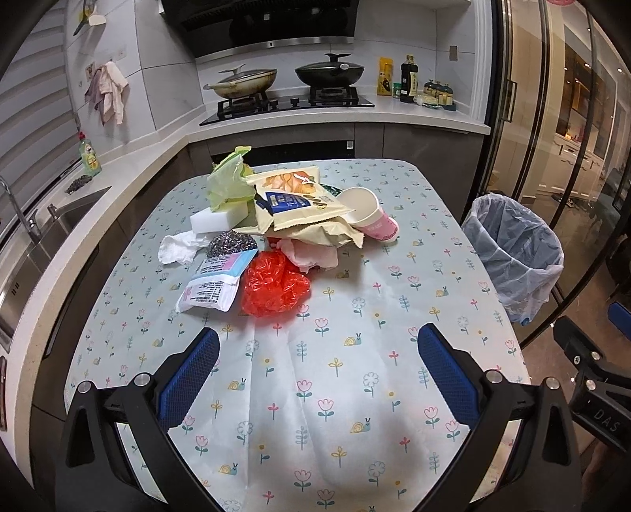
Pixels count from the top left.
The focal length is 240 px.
Which of the point at (125, 138) and the point at (297, 322) is at the greater distance from the camera? Tell me briefly.
Answer: The more distant is the point at (125, 138).
Give the depth of the point at (209, 139) relative to the camera. Answer in m. No need to be exact. Tell me briefly.
Answer: It's 0.83 meters away.
How far is the point at (211, 301) from me, looking through this camera? Answer in m. No need to be exact. Tell me briefly.
Answer: It's roughly 0.24 meters from the lens.
From the point at (211, 320), how far is the point at (143, 355)? Answer in m. No need to be exact. Tell me briefly.
Answer: Straight line: 0.12 meters.
Give the depth of the point at (143, 355) relative to the camera. Answer in m. No need to be exact. Tell me briefly.
Answer: Close to 0.25 meters.
What distance separates the point at (457, 328) from the camera? Answer in m. No need to be exact. Tell me briefly.
Answer: I'd say 0.25 meters.
What's the distance between the point at (209, 139) and the point at (125, 138)? Answer in m. No need to be exact. Tell me briefly.
Answer: They're about 0.44 meters apart.
How far are the point at (457, 328) and the point at (211, 301) from each other? Answer in m. No need to be exact. Tell me briefly.
Answer: I'd say 0.29 meters.
